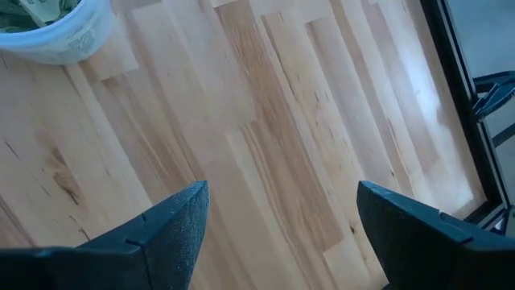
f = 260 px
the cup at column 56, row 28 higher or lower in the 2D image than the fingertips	Higher.
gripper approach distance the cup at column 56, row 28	6.0 cm.
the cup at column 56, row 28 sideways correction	12.4 cm to the left.
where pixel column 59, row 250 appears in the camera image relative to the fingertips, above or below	Below.
